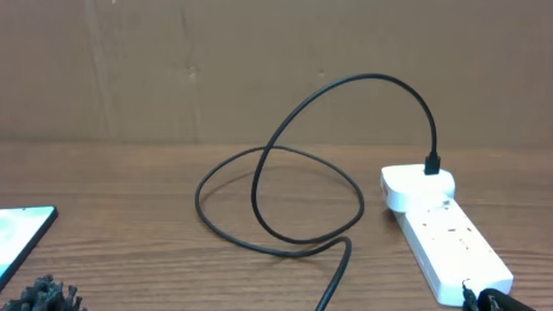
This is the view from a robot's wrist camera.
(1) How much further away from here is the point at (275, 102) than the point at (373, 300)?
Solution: 10.7 in
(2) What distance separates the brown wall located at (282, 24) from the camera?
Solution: 21.9 in
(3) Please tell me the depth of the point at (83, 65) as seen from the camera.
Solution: 24.1 in
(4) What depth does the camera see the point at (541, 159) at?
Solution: 22.0 in
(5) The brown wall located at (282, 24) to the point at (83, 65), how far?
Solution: 12.1 in
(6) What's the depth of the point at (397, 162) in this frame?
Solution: 22.1 in
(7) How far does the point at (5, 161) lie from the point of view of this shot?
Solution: 24.0 in
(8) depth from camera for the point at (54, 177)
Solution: 21.9 in
